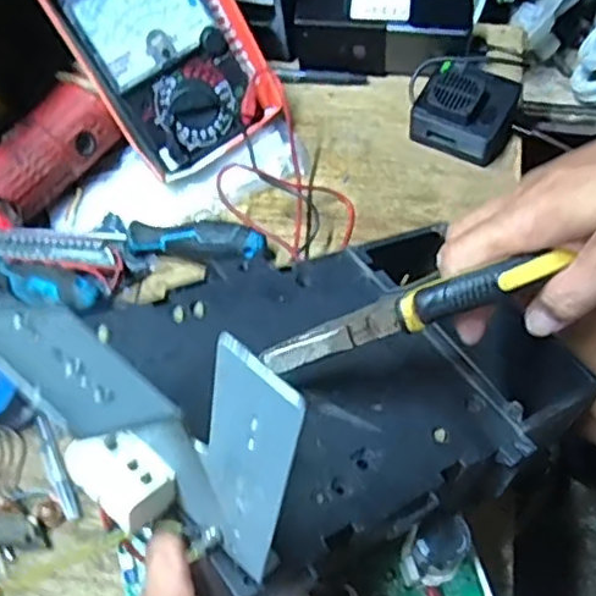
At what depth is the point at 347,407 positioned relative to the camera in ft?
1.183

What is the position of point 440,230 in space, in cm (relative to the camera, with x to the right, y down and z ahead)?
(10.6, -4.7, 51.2)

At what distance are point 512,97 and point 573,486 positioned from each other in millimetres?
453

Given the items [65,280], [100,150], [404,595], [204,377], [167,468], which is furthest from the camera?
[100,150]

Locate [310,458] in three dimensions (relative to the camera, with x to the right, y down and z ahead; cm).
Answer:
(0.7, 7.8, 32.6)

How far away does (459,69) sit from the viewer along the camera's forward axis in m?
0.618

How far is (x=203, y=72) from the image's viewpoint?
0.607 meters

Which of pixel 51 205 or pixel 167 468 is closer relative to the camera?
pixel 167 468

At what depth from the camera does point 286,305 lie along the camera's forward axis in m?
0.410

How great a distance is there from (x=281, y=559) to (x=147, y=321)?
0.148 m

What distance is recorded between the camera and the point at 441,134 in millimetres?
618

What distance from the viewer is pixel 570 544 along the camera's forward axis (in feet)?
2.460

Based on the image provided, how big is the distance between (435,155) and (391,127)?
0.054m

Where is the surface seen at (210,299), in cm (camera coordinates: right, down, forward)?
(-4.8, 0.3, 39.5)

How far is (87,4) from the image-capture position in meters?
0.573

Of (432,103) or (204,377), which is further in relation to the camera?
(432,103)

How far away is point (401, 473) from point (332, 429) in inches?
1.64

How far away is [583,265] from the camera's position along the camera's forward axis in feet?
1.020

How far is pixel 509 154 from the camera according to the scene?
0.634m

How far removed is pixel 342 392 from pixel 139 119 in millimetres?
338

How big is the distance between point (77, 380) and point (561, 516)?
69.7cm

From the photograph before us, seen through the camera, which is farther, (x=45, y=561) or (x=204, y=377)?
(x=45, y=561)

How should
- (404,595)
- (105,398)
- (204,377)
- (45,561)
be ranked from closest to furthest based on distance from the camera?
1. (105,398)
2. (204,377)
3. (404,595)
4. (45,561)
